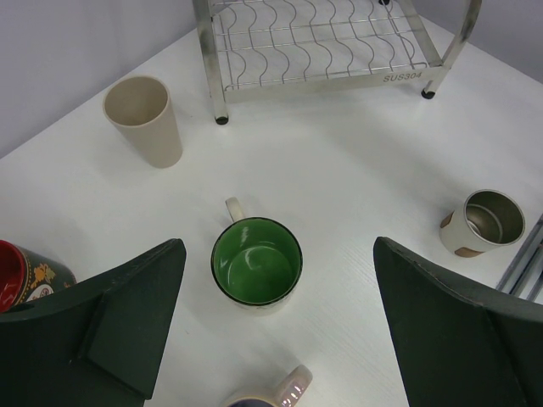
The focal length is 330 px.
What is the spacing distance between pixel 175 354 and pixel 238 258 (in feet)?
0.49

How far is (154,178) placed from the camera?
53.0 cm

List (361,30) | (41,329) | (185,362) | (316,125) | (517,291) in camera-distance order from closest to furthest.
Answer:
1. (41,329)
2. (185,362)
3. (517,291)
4. (316,125)
5. (361,30)

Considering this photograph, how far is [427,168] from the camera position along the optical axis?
54.4 centimetres

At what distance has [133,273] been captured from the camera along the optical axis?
10.1 centimetres

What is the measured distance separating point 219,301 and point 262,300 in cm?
6.0

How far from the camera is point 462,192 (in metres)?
0.53

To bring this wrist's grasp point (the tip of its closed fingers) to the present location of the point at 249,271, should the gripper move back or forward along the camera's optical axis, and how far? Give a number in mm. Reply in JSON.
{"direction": "forward", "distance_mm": 315}

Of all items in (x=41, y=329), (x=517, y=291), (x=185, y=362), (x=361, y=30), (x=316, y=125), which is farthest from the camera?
(x=361, y=30)

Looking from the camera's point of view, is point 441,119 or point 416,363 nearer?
point 416,363

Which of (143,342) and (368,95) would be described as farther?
(368,95)

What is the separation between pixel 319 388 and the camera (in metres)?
0.41

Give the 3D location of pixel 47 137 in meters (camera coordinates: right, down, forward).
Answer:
(-0.389, -0.113, 0.557)

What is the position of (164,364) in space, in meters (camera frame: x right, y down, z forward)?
(-0.144, 0.206, 0.422)

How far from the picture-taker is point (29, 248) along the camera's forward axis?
1.575 ft

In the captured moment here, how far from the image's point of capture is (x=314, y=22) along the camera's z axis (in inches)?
25.49

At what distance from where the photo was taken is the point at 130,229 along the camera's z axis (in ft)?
1.62

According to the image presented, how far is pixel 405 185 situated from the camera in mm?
530

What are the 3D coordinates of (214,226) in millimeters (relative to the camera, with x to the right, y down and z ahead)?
(-93, 34, 499)

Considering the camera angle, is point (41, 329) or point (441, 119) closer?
point (41, 329)

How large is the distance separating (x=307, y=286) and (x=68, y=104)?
51.5 cm

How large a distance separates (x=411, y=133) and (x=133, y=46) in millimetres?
523

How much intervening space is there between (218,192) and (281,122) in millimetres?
169

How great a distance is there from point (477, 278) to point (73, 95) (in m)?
0.72

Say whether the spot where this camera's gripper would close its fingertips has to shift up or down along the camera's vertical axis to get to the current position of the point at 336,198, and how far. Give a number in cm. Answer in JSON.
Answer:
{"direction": "up", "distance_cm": 2.7}

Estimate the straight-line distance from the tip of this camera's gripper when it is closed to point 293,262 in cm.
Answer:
27.4

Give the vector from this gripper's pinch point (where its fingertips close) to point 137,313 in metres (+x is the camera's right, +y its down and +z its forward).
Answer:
(-0.044, 0.015, -0.046)
